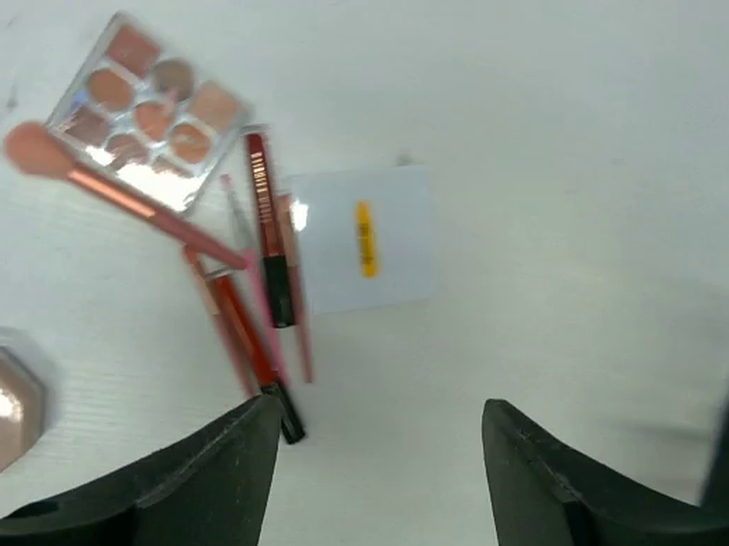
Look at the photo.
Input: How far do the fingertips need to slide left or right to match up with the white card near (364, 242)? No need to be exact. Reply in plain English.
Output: Laterally, the white card near (364, 242) lies away from the gripper tips by 16 millimeters left.
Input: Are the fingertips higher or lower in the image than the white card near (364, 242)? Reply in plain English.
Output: In the image, the fingertips appear lower than the white card near (364, 242).
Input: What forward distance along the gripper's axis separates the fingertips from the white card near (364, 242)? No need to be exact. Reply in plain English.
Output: Along where the gripper points, the separation between its tips and the white card near (364, 242) is 151 millimeters.
